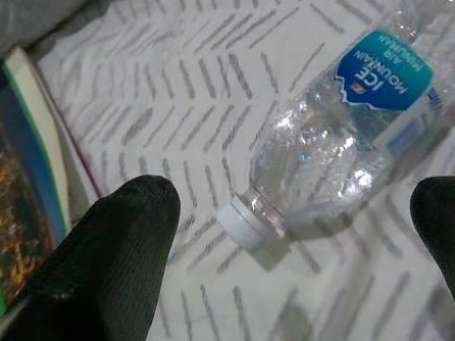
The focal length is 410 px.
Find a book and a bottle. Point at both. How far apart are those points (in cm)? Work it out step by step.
Book: at (19, 180), depth ≈ 30.0 cm
Bottle: at (318, 131), depth ≈ 20.7 cm
Offset across the image ≈ 21.3 cm
Depth offset = 30.0 − 20.7 = 9.3 cm
Total distance = √(offset across the image² + depth offset²) = √(21.3² + 9.3²) = 23.2 cm
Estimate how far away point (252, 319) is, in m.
0.225
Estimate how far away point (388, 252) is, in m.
0.210
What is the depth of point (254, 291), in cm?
22.8
